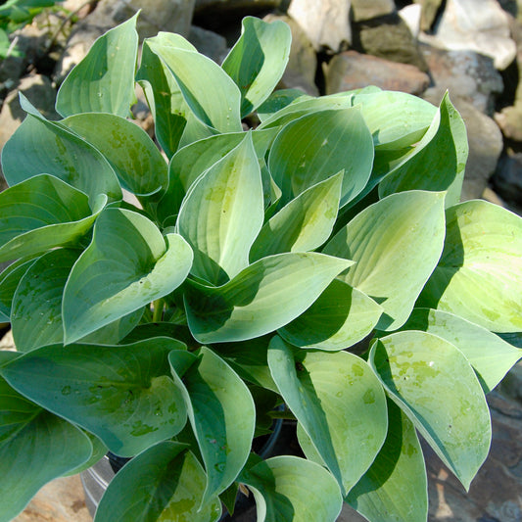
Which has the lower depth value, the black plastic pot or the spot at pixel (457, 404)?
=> The spot at pixel (457, 404).
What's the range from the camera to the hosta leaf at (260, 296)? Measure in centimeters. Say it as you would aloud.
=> Sixty-five centimetres.
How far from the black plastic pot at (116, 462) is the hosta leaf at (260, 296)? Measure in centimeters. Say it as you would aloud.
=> Twenty-three centimetres.
